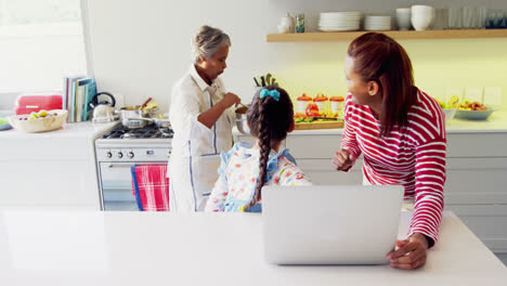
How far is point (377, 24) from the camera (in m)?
2.80
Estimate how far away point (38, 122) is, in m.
2.72
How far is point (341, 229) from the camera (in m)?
0.99
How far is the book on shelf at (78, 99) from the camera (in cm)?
305.4
